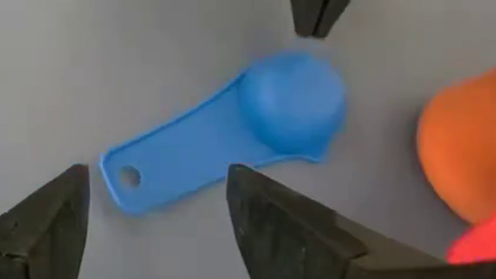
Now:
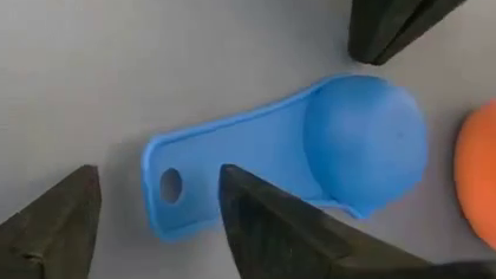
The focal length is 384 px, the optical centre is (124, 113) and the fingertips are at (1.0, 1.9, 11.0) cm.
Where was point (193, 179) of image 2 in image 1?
[150, 169]
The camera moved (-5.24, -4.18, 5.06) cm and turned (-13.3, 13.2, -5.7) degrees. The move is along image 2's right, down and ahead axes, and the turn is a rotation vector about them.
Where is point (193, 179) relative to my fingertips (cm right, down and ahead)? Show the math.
Match in image 1: (150, 169)
Lens distortion: small
With the camera's turn undone = (150, 169) rotated by (13.3, -13.2, 5.7) degrees = (60, 77)
Parallax in x = 60 − 193 = -133 px
Pixels from centre = 60 − 124 = -64 px
Depth = (focal length × move right − pixels from centre × move ahead) ÷ parallax = (384 × (-5.24) − (-64) × 5.06) ÷ (-133) = (-2012.16 − (-323.84)) ÷ (-133) = -1688.32 ÷ (-133) = 12.7 cm
Right of the camera = (x − centre x) × depth ÷ focal length = (193 − 124) × 12.7 ÷ 384 = 2.3 cm
Down from the camera = (y − centre y) × depth ÷ focal length = (179 − 113) × 12.7 ÷ 384 = 2.2 cm
From the fingertips = (right, down, depth) − fingertips = (2.3, 2.2, 12.7) − (1.0, 1.9, 11.0) = (1.3, 0.3, 1.7) cm
If I closed now, would that point be between the fingertips? no
